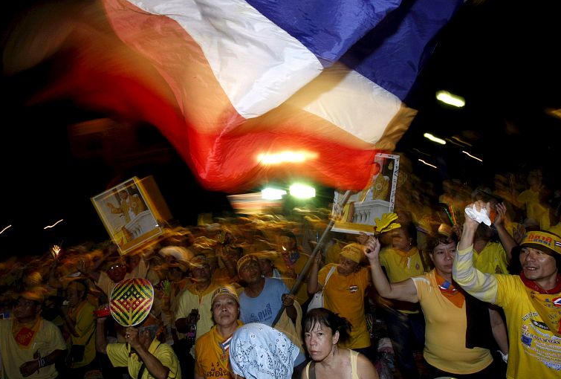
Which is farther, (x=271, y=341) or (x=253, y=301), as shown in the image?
(x=253, y=301)

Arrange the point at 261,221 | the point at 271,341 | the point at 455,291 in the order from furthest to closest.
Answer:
the point at 261,221, the point at 455,291, the point at 271,341

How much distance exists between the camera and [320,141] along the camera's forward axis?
161 inches

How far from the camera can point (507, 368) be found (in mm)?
4171

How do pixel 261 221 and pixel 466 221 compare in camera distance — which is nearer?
pixel 466 221

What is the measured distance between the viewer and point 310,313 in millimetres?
3772

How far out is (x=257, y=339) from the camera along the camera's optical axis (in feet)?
9.80

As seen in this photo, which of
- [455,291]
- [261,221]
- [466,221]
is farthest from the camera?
[261,221]

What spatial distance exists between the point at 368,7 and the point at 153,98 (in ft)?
7.38

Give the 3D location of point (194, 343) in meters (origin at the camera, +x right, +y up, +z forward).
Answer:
(-1.16, -2.07, 6.32)

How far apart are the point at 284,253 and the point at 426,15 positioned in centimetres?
438

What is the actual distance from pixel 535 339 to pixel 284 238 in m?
4.04

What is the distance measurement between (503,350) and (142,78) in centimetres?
417

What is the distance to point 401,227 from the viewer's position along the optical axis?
628 centimetres

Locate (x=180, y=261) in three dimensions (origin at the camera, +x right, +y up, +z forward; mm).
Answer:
(-1556, -1124, 7313)

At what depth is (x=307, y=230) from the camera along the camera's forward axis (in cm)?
994

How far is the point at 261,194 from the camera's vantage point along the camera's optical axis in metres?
15.6

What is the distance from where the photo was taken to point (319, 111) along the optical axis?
394 cm

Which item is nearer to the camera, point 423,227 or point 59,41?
point 59,41

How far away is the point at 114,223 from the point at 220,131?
3.12 metres

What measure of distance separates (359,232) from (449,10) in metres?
2.10

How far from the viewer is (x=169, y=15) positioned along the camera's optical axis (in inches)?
127

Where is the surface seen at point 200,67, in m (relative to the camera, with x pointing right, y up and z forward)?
(-0.54, 0.83, 3.20)
